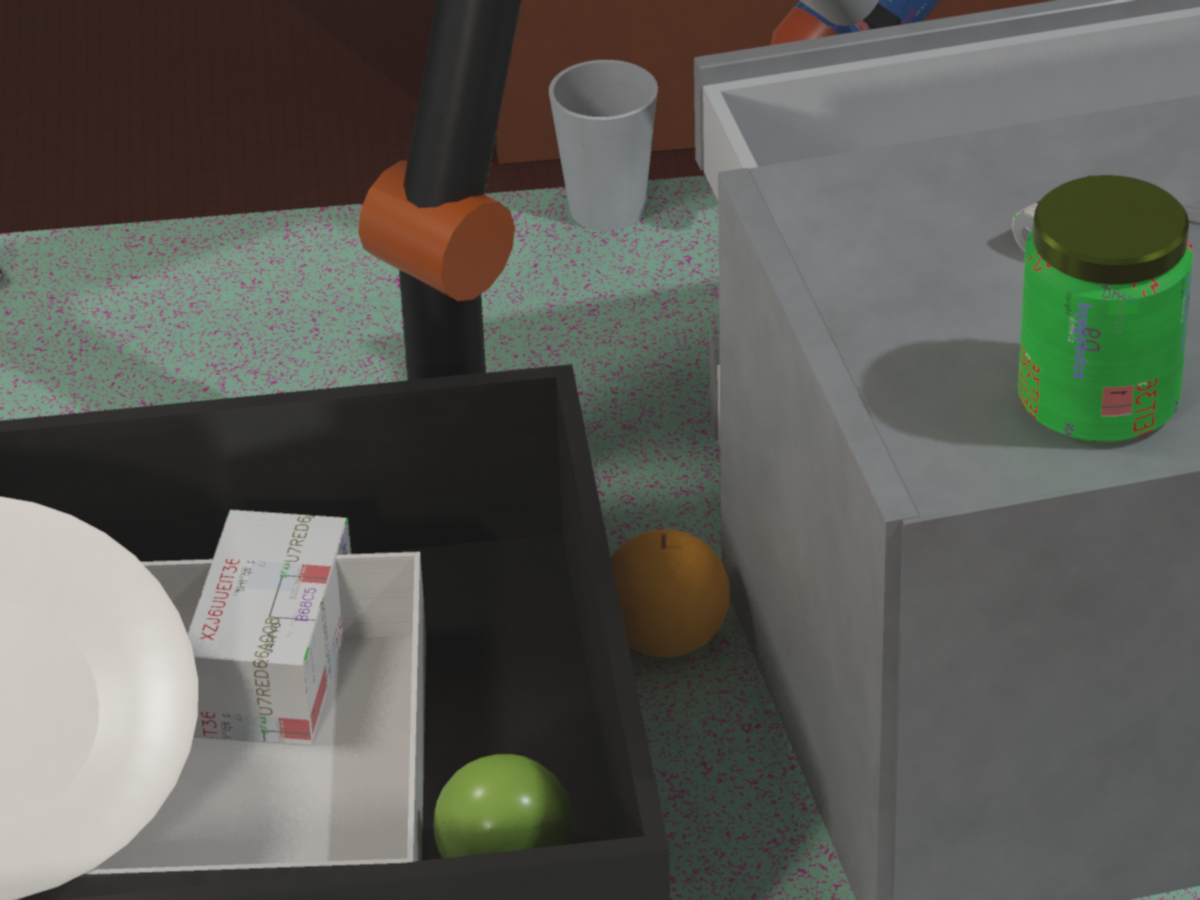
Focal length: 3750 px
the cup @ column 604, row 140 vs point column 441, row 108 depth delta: 0.32 metres
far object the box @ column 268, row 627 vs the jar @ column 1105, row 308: the box
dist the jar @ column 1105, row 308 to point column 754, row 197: 0.28 metres
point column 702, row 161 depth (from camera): 2.17 metres
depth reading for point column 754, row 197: 2.00 metres
